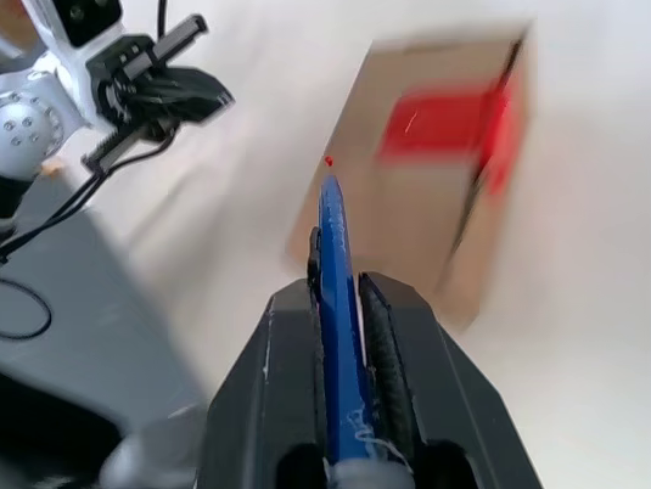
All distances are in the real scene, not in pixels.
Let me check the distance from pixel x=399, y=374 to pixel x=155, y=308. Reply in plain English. The straight-line distance between pixel x=399, y=374 and pixel x=155, y=308 is 34.6 centimetres.
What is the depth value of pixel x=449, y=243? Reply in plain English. In this image, the depth of pixel x=449, y=243 is roughly 21.5 centimetres.
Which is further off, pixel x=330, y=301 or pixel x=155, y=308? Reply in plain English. Between pixel x=330, y=301 and pixel x=155, y=308, the object deeper in the scene is pixel x=155, y=308.
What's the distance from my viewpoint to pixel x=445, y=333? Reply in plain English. In camera coordinates, pixel x=445, y=333 has a depth of 7.2 centimetres.
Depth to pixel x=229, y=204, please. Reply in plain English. Pixel x=229, y=204 has a depth from the camera of 38.9 centimetres.
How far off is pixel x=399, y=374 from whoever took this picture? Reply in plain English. Pixel x=399, y=374 sits 6.5 centimetres from the camera.
